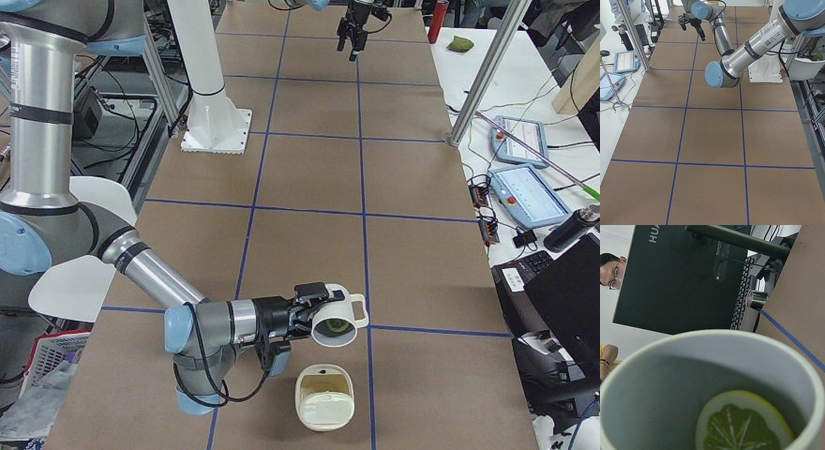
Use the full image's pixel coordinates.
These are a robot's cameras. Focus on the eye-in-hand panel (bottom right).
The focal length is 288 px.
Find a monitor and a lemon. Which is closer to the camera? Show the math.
Monitor: pixel (685, 253), depth: about 75.7 cm
Lemon: pixel (744, 428), depth: about 13.6 cm
Depths: 13.6 < 75.7
Closer: lemon
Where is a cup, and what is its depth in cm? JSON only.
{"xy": [648, 409], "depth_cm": 14.4}
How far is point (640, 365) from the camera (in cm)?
14.0
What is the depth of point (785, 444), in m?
0.13
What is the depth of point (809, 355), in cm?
54.4
